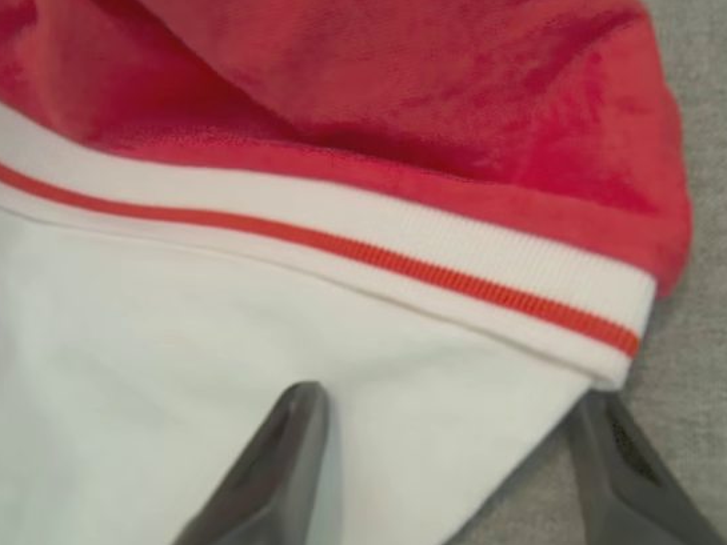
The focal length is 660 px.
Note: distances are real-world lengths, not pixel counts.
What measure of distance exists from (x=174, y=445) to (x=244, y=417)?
0.012 m

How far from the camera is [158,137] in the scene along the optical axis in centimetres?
12.9

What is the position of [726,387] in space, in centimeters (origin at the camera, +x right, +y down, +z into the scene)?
(5.1, 1.6, 8.7)

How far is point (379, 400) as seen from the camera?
98mm

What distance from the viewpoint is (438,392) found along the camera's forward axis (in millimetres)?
95

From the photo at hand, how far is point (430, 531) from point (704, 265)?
58 millimetres

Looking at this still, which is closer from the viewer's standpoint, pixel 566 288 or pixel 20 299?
pixel 566 288

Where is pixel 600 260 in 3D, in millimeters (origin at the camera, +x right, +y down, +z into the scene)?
(34, -2, 93)

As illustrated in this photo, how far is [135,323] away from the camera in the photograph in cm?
11.4

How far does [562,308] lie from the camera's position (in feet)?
0.302

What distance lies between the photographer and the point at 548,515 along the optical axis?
8.5 cm

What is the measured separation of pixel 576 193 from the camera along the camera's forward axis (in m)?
0.099

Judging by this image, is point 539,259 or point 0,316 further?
point 0,316

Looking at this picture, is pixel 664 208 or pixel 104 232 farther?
pixel 104 232

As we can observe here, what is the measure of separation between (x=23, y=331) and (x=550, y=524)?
9.4 centimetres

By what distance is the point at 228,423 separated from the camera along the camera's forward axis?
0.104 meters

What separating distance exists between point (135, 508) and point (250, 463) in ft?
0.090

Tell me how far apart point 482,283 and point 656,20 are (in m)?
0.074

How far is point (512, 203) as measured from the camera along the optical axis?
0.329ft

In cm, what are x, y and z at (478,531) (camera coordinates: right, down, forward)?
(1.6, 3.6, 8.7)
